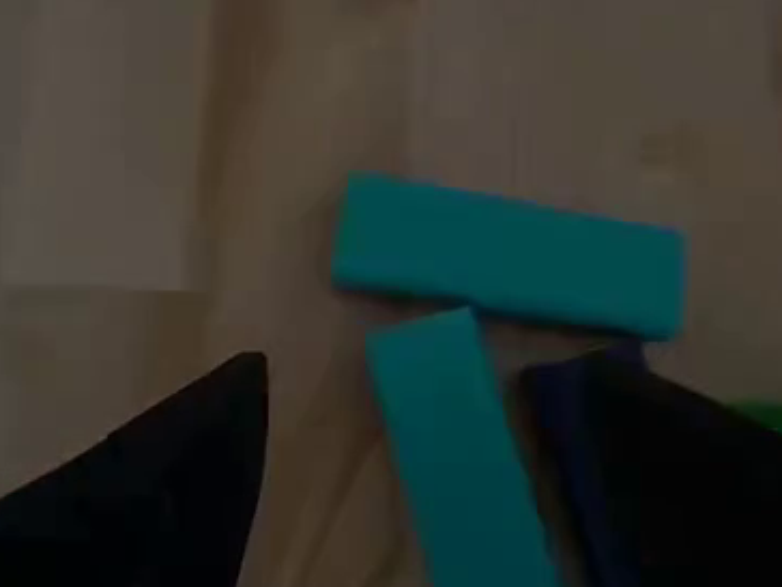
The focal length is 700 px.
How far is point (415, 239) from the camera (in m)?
0.150
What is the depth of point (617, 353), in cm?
15.0
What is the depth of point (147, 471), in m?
0.068
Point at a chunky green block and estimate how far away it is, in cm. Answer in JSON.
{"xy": [497, 585], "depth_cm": 13.5}
